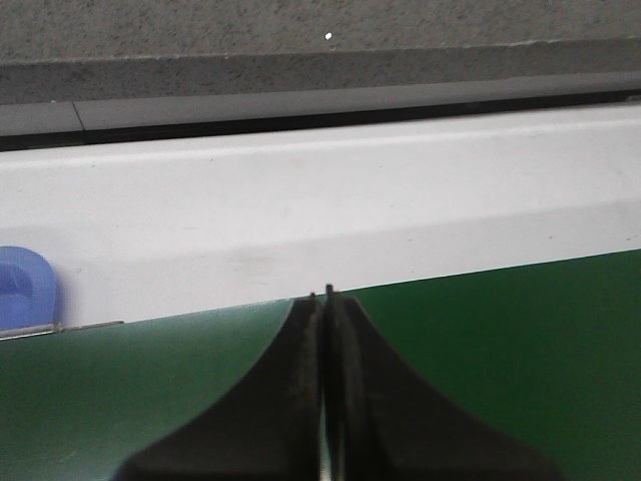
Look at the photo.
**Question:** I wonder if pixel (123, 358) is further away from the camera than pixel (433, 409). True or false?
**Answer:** True.

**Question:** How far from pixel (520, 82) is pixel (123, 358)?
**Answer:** 39.8 cm.

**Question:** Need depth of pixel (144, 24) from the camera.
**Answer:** 36.5 cm.

